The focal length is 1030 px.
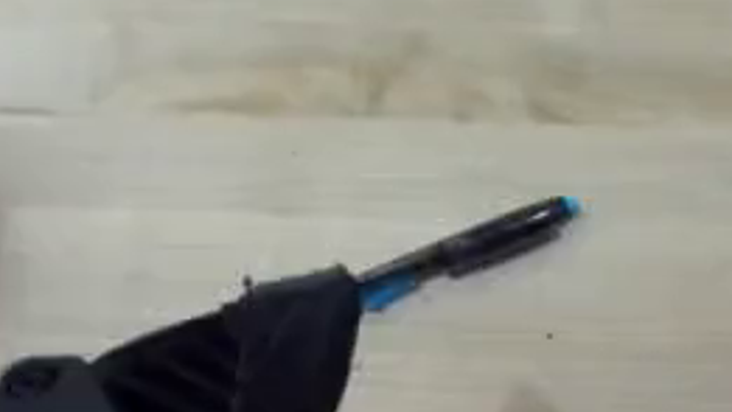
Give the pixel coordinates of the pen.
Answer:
(461, 250)

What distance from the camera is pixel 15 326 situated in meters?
0.432

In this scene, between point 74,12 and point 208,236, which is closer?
point 208,236

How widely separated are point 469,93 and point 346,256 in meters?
0.089

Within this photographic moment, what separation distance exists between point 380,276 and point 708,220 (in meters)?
0.134

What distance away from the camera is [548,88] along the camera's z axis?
1.441 ft

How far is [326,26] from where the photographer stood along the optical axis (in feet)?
1.542

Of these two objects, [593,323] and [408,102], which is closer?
[593,323]

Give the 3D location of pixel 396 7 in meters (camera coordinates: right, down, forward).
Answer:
(0.015, -0.090, 0.469)

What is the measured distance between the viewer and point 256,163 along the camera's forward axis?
17.52 inches

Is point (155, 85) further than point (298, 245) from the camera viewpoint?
Yes

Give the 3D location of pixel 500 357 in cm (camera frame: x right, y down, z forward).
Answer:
(5.1, 5.8, 39.3)

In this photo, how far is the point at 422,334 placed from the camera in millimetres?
401

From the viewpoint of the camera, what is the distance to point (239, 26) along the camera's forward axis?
477 mm

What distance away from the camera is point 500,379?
38.9 centimetres

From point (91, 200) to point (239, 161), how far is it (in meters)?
0.060

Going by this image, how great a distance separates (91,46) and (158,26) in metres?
0.029

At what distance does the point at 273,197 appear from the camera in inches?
17.21
